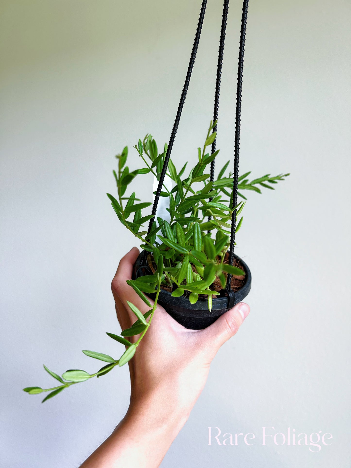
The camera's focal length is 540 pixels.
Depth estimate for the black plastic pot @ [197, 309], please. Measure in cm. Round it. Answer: 53 cm
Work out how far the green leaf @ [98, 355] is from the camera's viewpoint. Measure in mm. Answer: 448 mm
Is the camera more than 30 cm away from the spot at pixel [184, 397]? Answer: Yes
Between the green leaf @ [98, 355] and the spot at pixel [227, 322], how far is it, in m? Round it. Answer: 0.16 m
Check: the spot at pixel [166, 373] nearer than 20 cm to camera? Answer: No
